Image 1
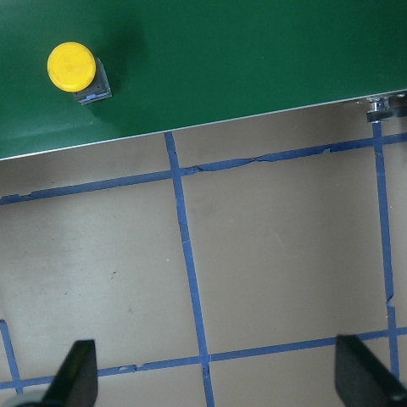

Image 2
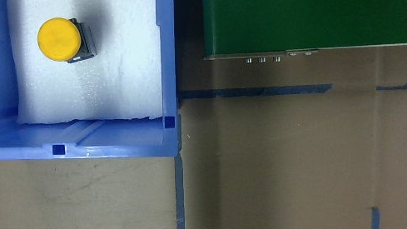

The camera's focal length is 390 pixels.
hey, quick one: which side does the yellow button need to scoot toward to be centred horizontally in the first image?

Right.

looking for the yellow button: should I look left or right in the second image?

Left.

